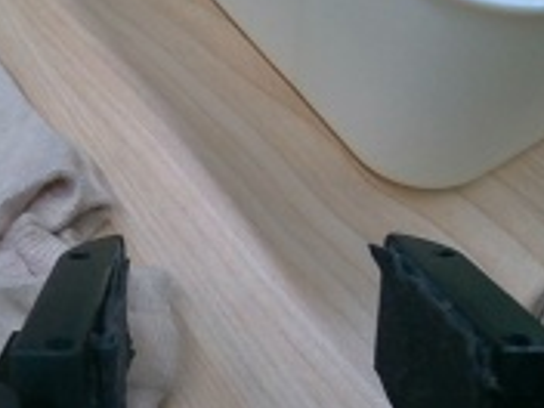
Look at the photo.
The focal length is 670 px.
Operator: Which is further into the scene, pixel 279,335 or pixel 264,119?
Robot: pixel 264,119
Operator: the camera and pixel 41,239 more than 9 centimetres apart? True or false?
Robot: true
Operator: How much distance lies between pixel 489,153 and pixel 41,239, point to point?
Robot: around 12.5 centimetres
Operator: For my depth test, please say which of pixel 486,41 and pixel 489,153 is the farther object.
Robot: pixel 489,153
